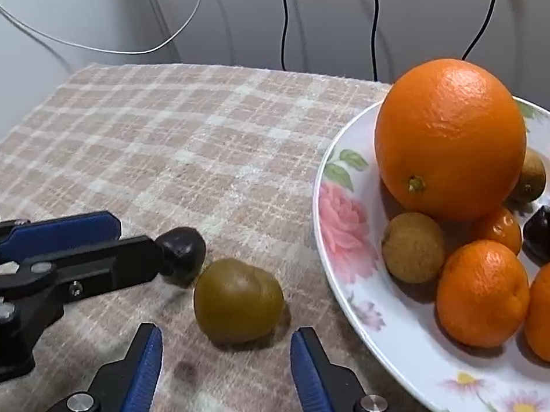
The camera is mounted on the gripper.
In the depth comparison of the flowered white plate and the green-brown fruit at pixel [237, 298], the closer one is the flowered white plate.
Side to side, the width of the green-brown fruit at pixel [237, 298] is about 34 mm.
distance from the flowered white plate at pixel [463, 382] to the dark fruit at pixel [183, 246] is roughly 122 mm
